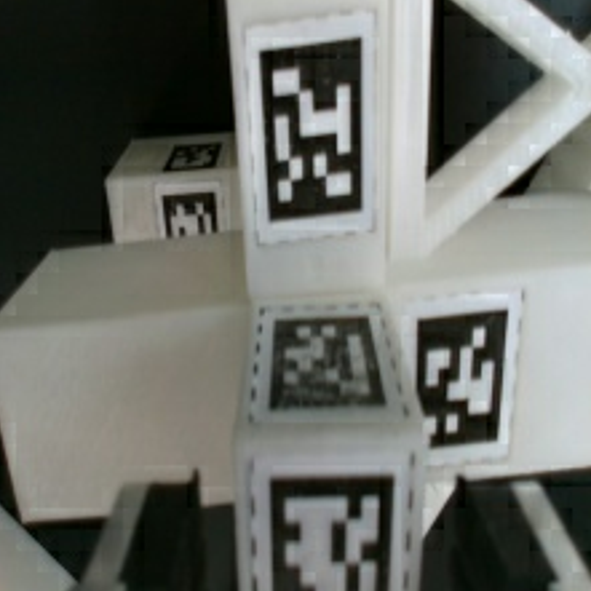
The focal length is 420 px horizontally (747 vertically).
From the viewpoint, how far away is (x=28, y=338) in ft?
0.317

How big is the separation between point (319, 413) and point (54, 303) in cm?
7.0

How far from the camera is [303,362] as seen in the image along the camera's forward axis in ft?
0.260

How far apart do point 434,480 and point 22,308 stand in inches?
4.02

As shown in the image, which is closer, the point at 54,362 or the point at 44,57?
the point at 54,362

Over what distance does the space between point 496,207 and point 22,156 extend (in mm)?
191

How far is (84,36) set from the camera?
17.7 cm

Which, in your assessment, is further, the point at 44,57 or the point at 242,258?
the point at 44,57

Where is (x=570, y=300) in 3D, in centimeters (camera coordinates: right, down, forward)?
(6.1, 0.1, 9.3)

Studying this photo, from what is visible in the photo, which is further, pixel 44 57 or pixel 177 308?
pixel 44 57

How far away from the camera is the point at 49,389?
0.099 metres

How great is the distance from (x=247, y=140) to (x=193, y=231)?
8.4cm

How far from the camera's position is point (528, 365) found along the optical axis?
0.096 meters

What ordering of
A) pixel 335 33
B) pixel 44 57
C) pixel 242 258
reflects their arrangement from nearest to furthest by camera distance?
pixel 335 33 < pixel 242 258 < pixel 44 57

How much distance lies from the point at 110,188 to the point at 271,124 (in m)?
0.098

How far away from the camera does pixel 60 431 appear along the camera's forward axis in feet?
0.334

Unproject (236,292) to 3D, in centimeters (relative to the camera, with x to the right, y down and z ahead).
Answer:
(-1.4, 0.0, 9.8)

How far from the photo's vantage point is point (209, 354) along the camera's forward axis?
0.098 m

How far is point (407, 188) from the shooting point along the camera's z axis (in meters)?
0.094

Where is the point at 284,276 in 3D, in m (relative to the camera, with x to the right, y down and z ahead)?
(-0.002, -0.002, 0.094)

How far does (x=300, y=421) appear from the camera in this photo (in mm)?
69

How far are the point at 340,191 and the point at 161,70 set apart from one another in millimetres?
119

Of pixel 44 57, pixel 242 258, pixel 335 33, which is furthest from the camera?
pixel 44 57
